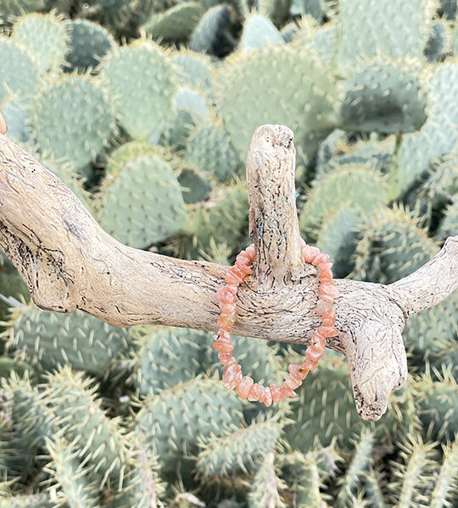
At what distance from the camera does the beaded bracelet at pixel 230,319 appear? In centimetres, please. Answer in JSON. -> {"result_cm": 40.8}
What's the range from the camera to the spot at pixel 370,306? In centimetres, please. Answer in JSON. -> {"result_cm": 40.5}
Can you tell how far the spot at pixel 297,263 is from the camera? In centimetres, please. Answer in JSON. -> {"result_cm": 40.8}
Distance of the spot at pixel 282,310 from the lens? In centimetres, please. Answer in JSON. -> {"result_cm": 41.2}
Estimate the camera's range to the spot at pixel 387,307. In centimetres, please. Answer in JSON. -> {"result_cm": 40.6}
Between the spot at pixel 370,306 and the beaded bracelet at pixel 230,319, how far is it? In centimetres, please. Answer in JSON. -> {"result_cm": 6.1}
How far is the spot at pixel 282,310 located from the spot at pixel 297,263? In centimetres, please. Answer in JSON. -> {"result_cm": 2.2}
